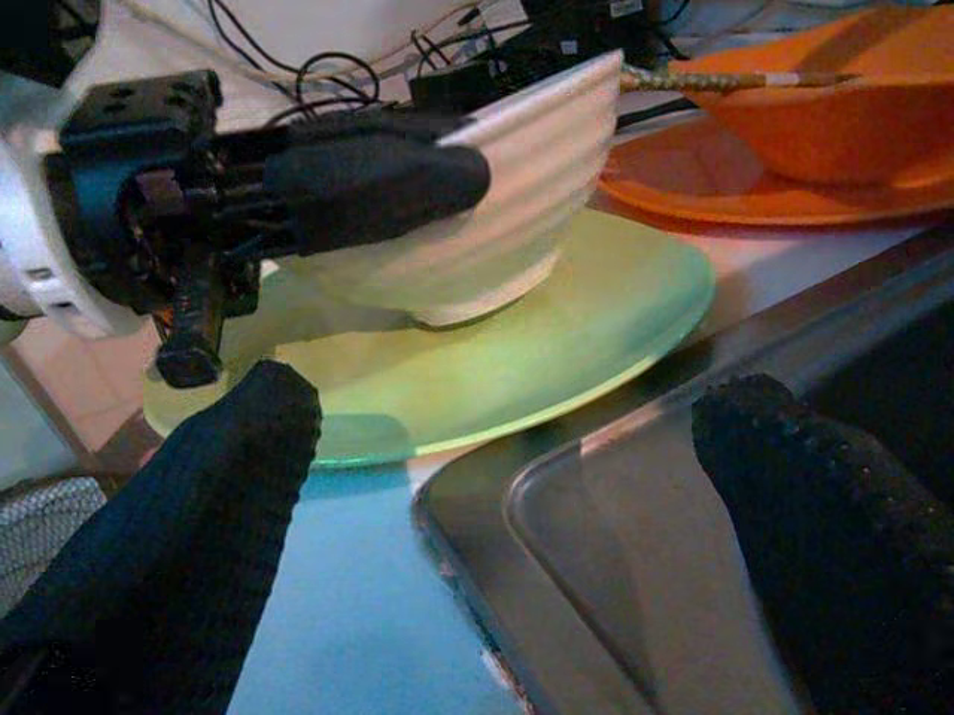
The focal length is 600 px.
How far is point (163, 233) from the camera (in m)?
0.151
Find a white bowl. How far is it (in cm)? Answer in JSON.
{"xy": [468, 264], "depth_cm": 19.2}
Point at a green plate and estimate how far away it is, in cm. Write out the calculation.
Position in the image: (409, 391)
Opposite edges: (144, 404), (713, 291)
Size in pixels = sqrt((713 - 144)^2 + (404 - 291)^2) = 580 px
Real size ≈ 20.9 cm
Depth = focal length * real size / size in pixels = 600 * 20.9 / 580 = 21.6 cm
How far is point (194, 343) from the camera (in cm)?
13.8
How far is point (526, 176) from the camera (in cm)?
17.9
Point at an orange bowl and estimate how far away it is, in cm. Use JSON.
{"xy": [902, 45], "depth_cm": 34.4}
